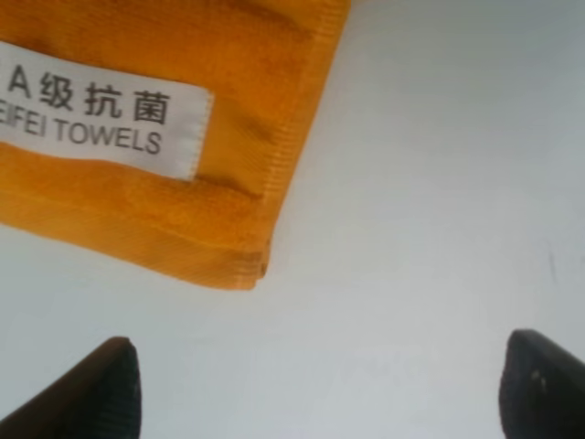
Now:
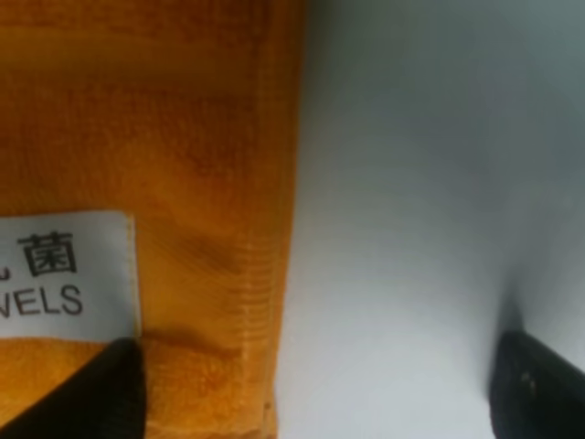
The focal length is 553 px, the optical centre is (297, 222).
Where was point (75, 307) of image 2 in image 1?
[154, 149]
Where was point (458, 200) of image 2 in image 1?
[416, 126]
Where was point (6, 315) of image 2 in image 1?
[106, 143]
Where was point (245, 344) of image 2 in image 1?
[266, 192]
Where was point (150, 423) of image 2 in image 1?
[189, 238]
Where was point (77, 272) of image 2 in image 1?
[164, 124]
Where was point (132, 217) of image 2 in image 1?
[213, 94]
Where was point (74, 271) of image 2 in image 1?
[162, 123]
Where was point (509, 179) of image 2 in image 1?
[449, 119]
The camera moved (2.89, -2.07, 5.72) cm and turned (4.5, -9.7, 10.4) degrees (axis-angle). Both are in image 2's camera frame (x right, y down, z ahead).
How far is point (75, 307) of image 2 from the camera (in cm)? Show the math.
Same point in image 1: (154, 149)
Lens distortion: small
Without the rotation = (154, 149) rotated by (-4.5, 9.7, -10.4) degrees = (244, 212)
Shift in x = 244 - 75 = 169 px
Pixels from centre = 244 - 297 = -53 px
Depth = (focal length * move right - pixels from centre * move ahead) / shift = (553 * 2.89 - (-53) * 5.72) / 169 = (1598.17 - (-303.16)) / 169 = 1901.33 / 169 = 11.3 cm
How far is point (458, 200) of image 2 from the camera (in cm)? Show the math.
Same point in image 1: (416, 126)
Lens distortion: small
Without the rotation = (416, 126) rotated by (-4.5, 9.7, -10.4) degrees = (499, 137)
Shift in y = 137 - 200 = -63 px
Pixels from centre = 137 - 222 = -85 px
Depth = (focal length * move down - pixels from centre * move ahead) / shift = (553 * (-2.07) - (-85) * 5.72) / (-63) = (-1144.71 - (-486.2)) / (-63) = -658.51 / (-63) = 10.5 cm
